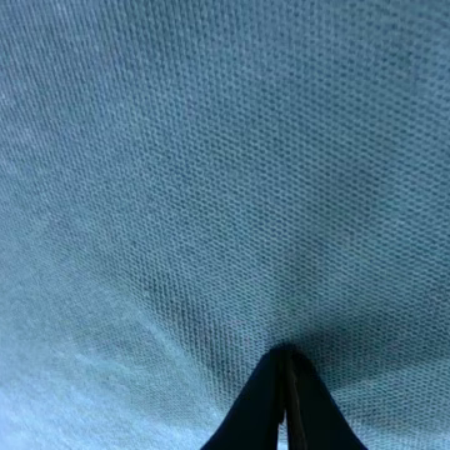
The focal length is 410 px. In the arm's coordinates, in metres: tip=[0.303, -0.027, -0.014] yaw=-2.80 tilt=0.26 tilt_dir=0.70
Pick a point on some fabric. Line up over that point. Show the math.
Fabric: pixel (369, 180)
Going straight down, the gripper lands at: (288, 362)
Offset right in the image: about 0.014 m
Offset up in the image: about 0.049 m
Image right, in the arm's axes = (cos(yaw), sin(yaw)) = (cos(-2.80), sin(-2.80)) = (-0.942, -0.335)
Image up, in the arm's axes = (-sin(yaw), cos(yaw)) = (0.335, -0.942)
Move = offset right * image right + offset up * image up = 0.014 * (-0.942, -0.335) + 0.049 * (0.335, -0.942) = (0.003, -0.051) m
Goal = tip + move = (0.303, -0.027) + (0.003, -0.051) = (0.306, -0.078) m
Distance to move = sqrt(0.003^2 + (-0.051)^2) = 0.051 m
Lined up before moving (within 0.02 m)? 0.051 >= 0.02, so no
